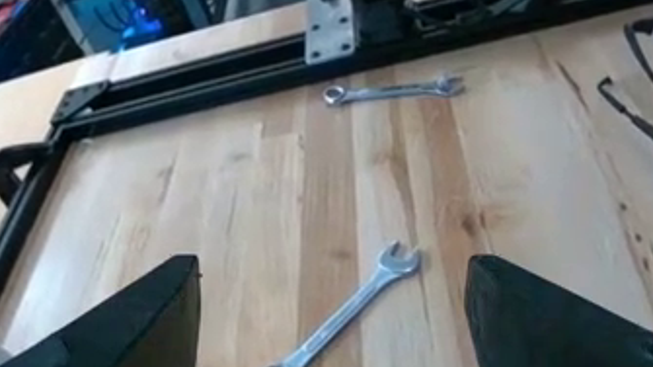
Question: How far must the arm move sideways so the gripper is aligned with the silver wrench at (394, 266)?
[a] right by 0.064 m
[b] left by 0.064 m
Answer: a

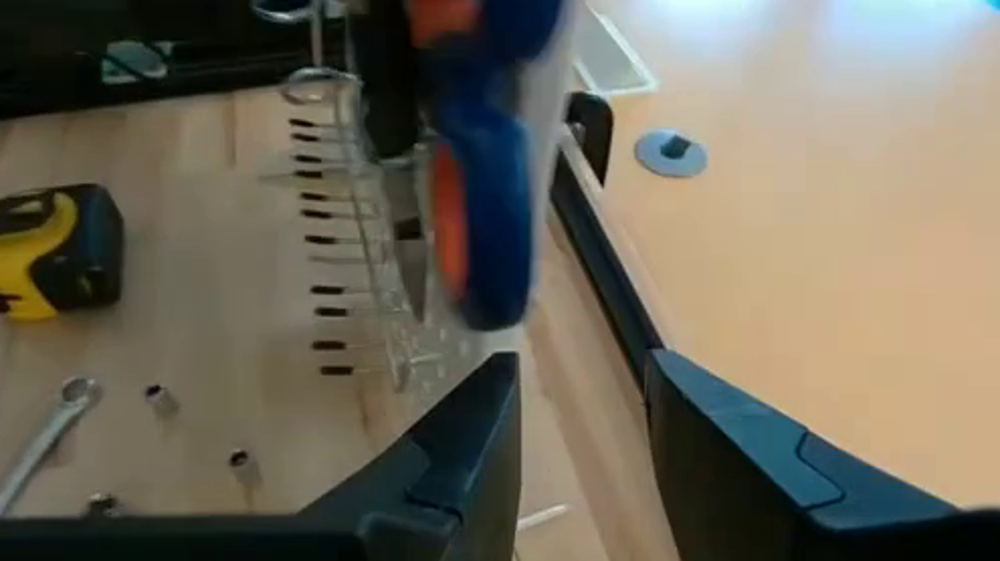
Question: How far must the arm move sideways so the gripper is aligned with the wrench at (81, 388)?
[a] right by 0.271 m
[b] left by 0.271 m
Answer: b

